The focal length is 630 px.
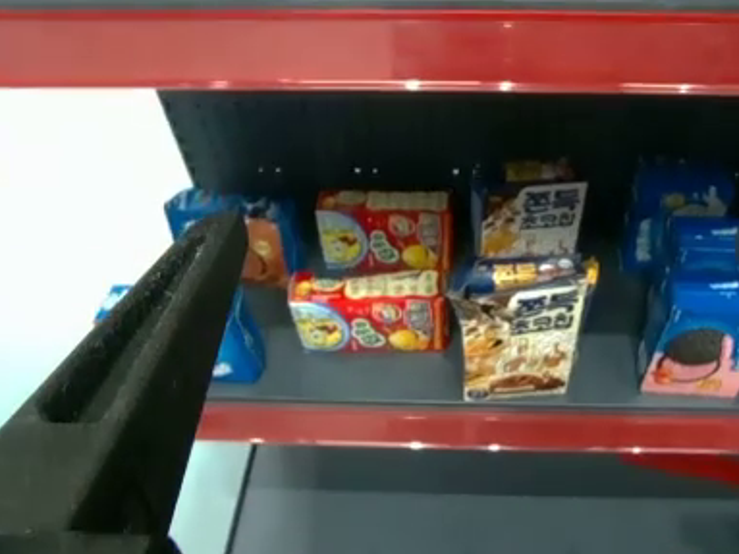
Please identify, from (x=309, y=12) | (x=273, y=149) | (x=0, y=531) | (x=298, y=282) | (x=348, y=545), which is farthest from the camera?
(x=348, y=545)

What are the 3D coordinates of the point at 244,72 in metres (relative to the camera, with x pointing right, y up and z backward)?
(-0.063, 0.106, -0.339)

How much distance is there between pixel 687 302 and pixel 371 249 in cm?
34.8

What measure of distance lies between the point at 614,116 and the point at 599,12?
1.339 feet

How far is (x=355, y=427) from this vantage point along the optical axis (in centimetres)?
64.8

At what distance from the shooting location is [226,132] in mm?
748

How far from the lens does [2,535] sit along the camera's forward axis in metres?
0.066

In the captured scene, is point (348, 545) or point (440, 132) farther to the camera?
point (348, 545)

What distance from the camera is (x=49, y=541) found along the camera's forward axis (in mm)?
66

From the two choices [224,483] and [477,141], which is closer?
[477,141]

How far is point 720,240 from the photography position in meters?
0.556

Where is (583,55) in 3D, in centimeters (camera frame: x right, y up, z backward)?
(10.5, 10.9, -30.2)

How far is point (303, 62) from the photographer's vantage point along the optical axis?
330mm

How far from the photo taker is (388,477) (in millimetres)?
992

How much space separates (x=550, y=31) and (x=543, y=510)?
80.3 cm

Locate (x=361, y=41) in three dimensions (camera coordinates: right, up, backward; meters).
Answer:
(-0.003, 0.117, -0.319)

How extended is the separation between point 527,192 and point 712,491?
62.9 centimetres

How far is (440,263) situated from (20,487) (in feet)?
2.220

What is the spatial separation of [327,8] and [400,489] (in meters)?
0.805

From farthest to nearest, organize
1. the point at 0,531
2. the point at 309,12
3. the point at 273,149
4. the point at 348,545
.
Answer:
the point at 348,545, the point at 273,149, the point at 309,12, the point at 0,531

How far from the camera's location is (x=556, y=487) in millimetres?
950

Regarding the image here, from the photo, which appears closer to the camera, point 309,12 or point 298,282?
point 309,12

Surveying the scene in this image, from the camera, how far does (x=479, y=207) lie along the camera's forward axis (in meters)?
0.620
